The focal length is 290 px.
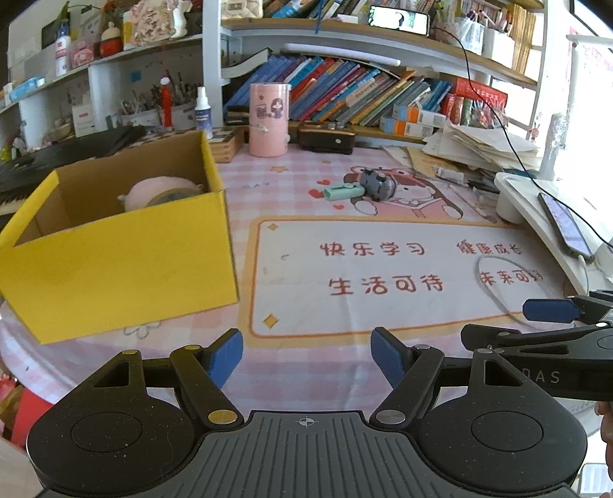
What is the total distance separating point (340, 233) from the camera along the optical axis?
36.7cm

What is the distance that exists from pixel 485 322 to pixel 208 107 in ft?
1.956

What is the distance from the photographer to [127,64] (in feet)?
2.197

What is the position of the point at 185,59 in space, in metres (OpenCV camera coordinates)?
(-0.414, -0.688, 0.714)

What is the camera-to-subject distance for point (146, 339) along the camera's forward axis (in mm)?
226

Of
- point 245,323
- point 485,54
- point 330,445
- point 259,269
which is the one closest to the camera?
point 330,445

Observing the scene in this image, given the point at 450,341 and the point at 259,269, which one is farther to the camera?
the point at 259,269

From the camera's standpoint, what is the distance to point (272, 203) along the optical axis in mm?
421

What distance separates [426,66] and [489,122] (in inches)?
10.08

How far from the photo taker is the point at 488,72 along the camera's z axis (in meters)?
0.620

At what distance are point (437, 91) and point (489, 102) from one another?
17.7 centimetres

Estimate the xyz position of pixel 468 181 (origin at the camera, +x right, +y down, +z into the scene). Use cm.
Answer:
(36.6, -19.0, 56.2)

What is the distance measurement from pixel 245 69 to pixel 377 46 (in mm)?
398

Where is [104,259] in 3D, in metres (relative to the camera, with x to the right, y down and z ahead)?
(-0.157, -0.004, 0.179)

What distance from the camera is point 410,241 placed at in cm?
36.6

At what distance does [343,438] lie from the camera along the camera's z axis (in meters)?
0.052

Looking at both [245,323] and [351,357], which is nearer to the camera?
[351,357]

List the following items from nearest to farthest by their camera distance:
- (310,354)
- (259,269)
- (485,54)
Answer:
(310,354) → (259,269) → (485,54)

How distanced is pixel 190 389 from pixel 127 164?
365 millimetres

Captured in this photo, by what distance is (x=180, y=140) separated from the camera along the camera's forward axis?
32.8cm

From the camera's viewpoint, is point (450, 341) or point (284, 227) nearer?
point (450, 341)

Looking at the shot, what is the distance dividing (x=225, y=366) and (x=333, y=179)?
0.446 m

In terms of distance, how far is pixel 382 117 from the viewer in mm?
697
